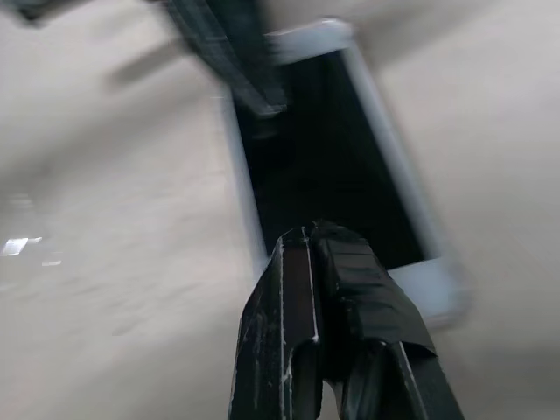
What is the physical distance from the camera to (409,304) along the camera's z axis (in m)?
0.065

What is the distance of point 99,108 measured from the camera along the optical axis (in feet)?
0.479

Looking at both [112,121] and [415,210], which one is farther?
[112,121]

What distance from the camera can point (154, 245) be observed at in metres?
0.120

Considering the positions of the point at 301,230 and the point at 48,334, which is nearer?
the point at 301,230

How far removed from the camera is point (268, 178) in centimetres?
12.0

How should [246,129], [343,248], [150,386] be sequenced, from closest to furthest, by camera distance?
[343,248]
[150,386]
[246,129]

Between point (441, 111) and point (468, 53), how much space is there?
0.029 metres

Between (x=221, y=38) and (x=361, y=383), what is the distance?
0.097m

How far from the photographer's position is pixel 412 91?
0.126 metres

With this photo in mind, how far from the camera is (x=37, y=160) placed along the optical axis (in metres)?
0.140

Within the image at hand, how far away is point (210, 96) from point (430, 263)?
100 millimetres

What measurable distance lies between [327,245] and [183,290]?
0.059 metres

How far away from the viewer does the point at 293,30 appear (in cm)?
14.1

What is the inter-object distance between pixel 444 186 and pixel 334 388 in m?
0.076

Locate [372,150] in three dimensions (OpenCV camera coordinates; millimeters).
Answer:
(34, -21, 119)

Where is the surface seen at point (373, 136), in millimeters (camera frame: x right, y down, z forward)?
(34, -26, 121)

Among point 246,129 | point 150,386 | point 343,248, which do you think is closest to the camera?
point 343,248

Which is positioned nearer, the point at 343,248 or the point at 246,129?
the point at 343,248

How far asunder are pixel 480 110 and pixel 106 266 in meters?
0.142

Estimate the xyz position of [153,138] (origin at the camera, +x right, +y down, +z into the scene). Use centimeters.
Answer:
(-4.8, -2.8, 13.6)

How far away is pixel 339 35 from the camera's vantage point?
13.8 cm

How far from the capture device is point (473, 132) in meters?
0.118
